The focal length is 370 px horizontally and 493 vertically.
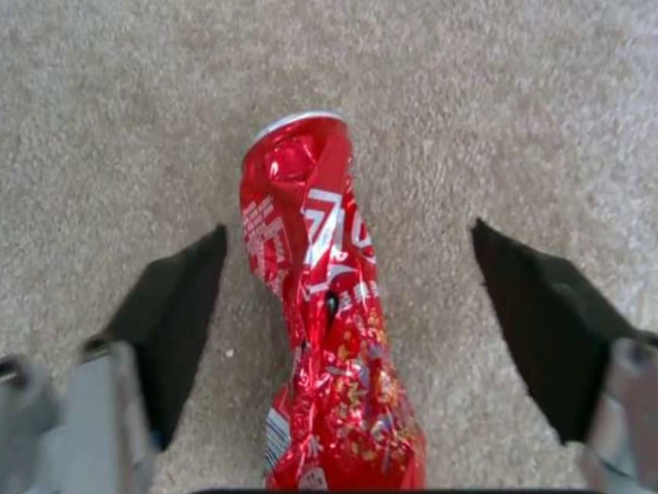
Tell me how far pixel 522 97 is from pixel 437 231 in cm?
10.0

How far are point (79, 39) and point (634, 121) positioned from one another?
13.84 inches

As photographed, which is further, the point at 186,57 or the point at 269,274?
the point at 186,57

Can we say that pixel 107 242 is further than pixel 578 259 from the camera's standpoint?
No

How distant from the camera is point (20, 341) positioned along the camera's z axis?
0.541 ft

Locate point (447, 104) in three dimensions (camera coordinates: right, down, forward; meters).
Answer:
(0.075, -0.068, 0.239)

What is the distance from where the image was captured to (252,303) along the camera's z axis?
0.186m

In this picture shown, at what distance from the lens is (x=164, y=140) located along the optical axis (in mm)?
205

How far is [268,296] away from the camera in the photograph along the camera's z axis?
188 mm

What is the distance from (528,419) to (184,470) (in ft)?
0.552

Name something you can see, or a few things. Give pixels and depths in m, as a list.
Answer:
- can (322, 309): 0.139 m

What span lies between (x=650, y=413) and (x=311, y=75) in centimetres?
19.9

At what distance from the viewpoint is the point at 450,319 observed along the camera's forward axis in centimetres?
20.1

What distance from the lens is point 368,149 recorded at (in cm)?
22.2

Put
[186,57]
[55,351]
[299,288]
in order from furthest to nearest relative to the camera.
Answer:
[186,57] > [55,351] > [299,288]

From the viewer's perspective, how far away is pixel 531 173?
0.234 metres

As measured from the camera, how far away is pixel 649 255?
225mm

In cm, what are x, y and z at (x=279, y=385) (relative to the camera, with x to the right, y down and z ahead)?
(-2.4, 4.9, 17.7)
